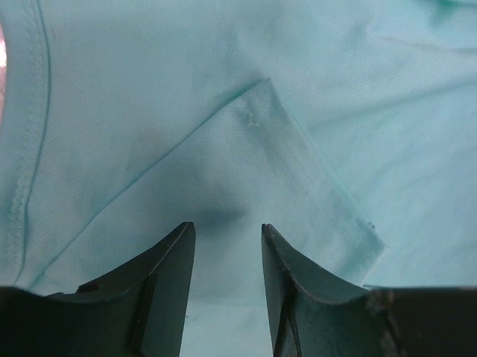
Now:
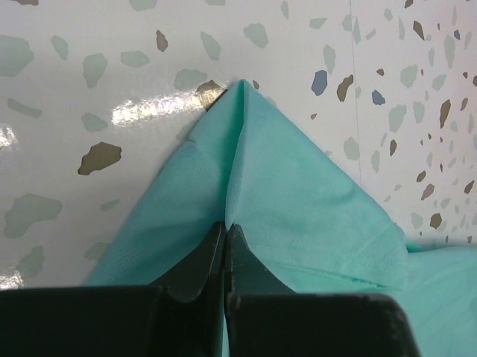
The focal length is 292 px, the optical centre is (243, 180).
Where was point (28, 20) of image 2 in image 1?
out of view
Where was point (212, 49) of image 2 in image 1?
out of view
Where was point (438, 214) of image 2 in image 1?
out of view
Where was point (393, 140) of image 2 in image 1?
out of view
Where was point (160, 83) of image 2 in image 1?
out of view
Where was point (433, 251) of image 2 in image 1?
out of view
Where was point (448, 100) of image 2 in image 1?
out of view
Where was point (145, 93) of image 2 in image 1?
out of view
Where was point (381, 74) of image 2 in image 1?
out of view
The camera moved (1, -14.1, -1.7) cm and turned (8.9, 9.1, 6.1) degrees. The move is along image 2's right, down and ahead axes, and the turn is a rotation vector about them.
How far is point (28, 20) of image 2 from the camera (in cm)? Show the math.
Same point in image 1: out of view, so can't triangulate
Depth ≈ 10.6 cm
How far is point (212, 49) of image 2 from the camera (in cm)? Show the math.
Same point in image 1: out of view, so can't triangulate
Depth ≈ 14.2 cm
